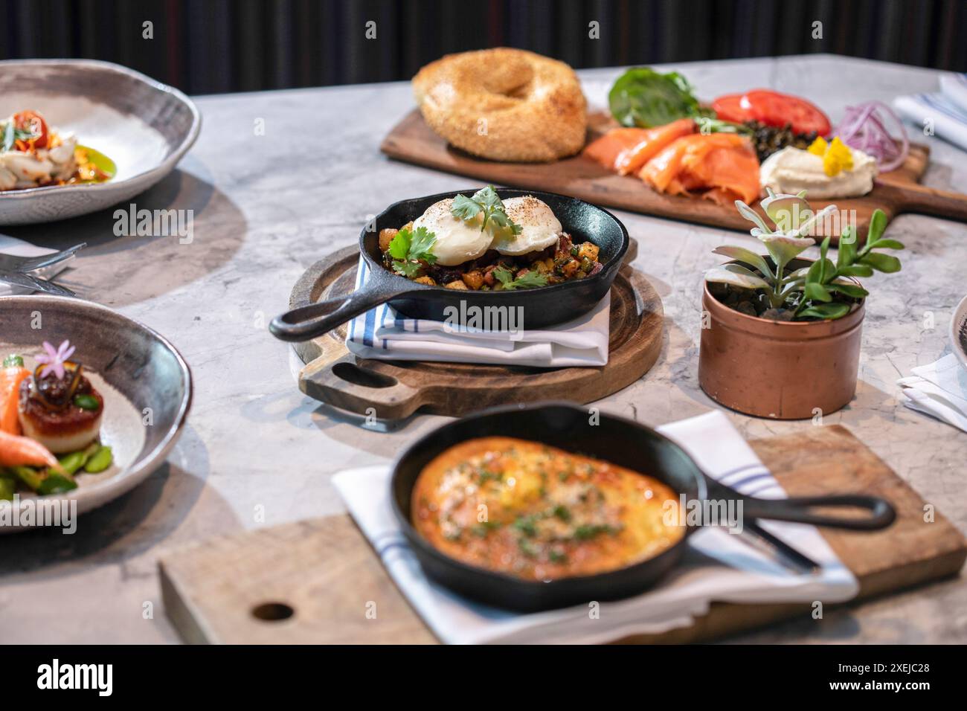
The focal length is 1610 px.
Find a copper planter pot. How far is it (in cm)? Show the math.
Position in the image: (777, 362)
Edges: (698, 356), (857, 370)
Apparent size = √((857 - 698)² + (370 - 356)²) = 160 px
True size ≈ 9.1 cm
Depth = focal length · true size / apparent size = 1610 · 9.1 / 160 = 91.6 cm
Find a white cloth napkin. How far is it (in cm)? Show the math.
Position in the image: (650, 607)
Edges: (390, 573), (831, 549)
Apparent size = √((831 - 390)² + (573 - 549)²) = 442 px
True size ≈ 20.8 cm
Depth = focal length · true size / apparent size = 1610 · 20.8 / 442 = 75.8 cm
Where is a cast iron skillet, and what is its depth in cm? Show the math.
Position in the image: (610, 449)
Edges: (390, 495), (892, 511)
Apparent size = √((892 - 390)² + (511 - 495)²) = 502 px
True size ≈ 24.3 cm
Depth = focal length · true size / apparent size = 1610 · 24.3 / 502 = 77.9 cm
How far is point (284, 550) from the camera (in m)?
0.785
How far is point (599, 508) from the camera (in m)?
0.763
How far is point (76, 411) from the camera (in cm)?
84.9
